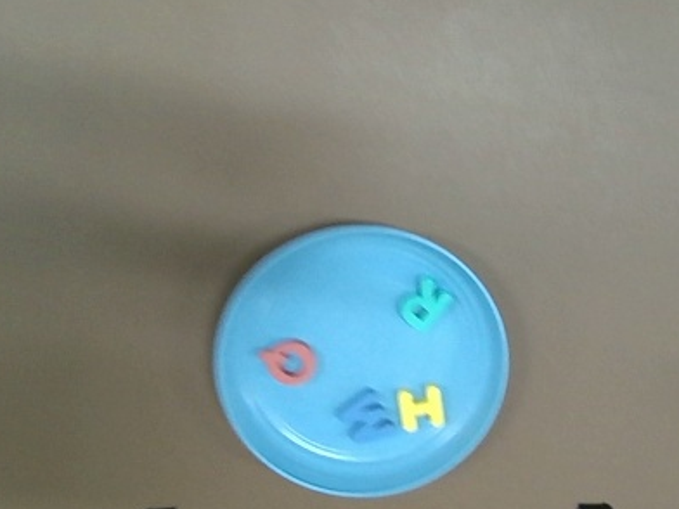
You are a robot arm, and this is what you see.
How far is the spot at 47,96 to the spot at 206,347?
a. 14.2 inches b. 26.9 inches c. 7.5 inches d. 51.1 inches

c

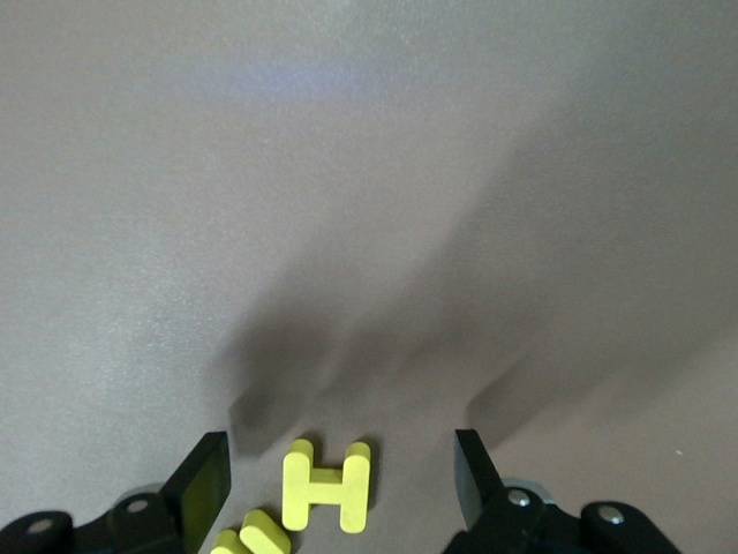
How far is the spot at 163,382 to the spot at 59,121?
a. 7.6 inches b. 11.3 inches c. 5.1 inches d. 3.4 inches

d

